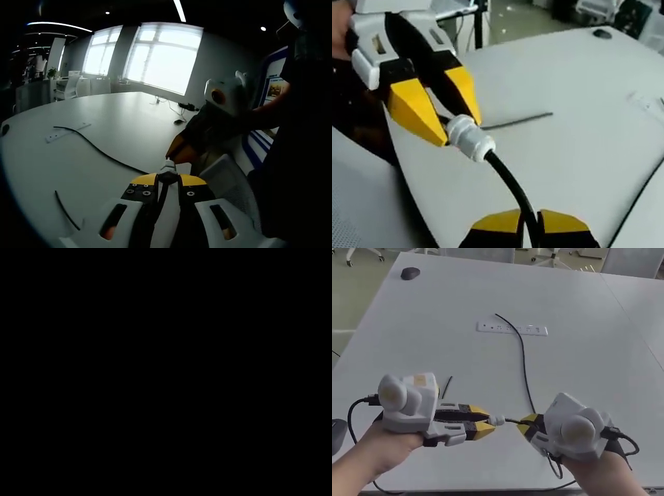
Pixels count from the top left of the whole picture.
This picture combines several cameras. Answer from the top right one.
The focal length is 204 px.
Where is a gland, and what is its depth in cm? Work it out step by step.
Pixel: (471, 138)
Edges: (458, 150), (480, 127)
Size in the image = sqrt((480 - 458)^2 + (150 - 127)^2) = 32 px
Real size: about 2.0 cm
Depth = focal length * real size / size in the image = 204 * 2.0 / 32 = 12.8 cm
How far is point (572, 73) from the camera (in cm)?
60.5
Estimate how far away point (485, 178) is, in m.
0.325
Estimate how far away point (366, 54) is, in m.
0.107
